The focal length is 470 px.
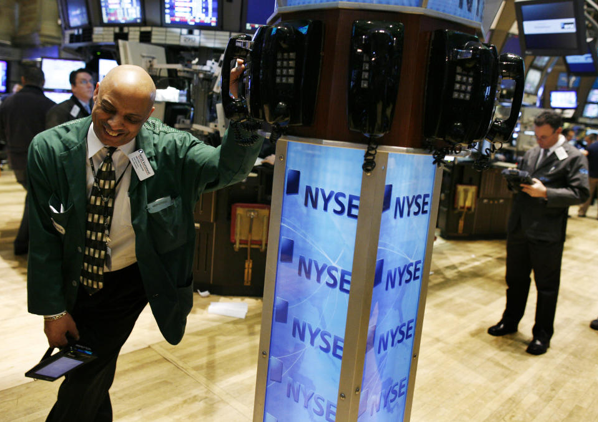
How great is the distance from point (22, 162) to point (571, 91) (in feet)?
38.2

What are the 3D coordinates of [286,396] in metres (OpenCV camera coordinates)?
(-0.05, 0.65, 1.67)

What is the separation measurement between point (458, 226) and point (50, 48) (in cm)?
973

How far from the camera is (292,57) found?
1.33 m

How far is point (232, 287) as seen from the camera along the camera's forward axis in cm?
439

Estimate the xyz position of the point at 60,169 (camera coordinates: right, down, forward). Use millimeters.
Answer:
(-826, -143, 1633)

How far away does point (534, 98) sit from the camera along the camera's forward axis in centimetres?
962

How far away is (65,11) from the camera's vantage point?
631 centimetres

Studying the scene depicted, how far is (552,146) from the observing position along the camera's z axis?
11.8ft

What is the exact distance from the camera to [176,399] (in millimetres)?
2695

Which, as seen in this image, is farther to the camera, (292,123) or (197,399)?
(197,399)

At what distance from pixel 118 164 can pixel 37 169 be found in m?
0.26

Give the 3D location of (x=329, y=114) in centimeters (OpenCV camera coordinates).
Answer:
(9, -29, 140)

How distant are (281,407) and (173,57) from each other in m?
5.14

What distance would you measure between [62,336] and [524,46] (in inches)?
247

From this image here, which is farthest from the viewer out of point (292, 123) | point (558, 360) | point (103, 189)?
point (558, 360)

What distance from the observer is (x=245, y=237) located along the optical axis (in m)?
4.17

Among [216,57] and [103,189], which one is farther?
[216,57]

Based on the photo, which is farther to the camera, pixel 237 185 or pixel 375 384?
pixel 237 185

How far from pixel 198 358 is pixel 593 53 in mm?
7303

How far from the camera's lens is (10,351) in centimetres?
305

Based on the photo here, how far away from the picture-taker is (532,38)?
5.91 meters

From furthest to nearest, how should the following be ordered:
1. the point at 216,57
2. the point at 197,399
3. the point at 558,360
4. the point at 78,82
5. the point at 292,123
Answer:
the point at 216,57
the point at 78,82
the point at 558,360
the point at 197,399
the point at 292,123
